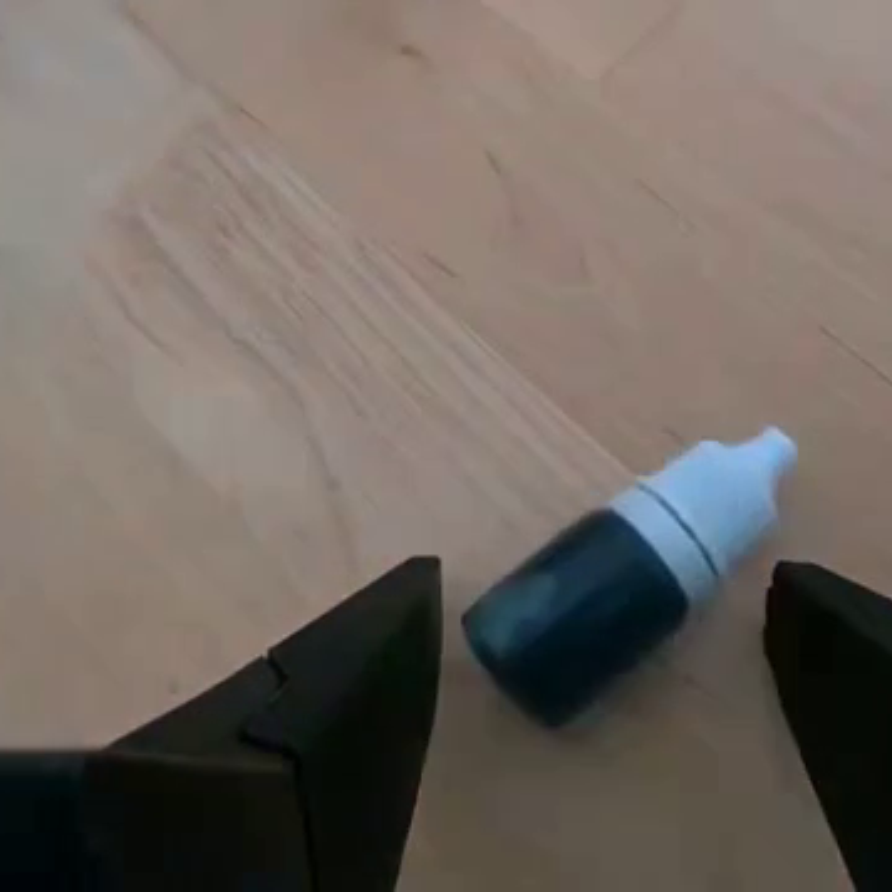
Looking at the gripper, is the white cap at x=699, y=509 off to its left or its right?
Going by the photo, right.
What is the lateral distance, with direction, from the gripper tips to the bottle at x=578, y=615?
0.004 m to the left, more or less.
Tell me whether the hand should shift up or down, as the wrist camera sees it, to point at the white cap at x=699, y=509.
Needs to go up.
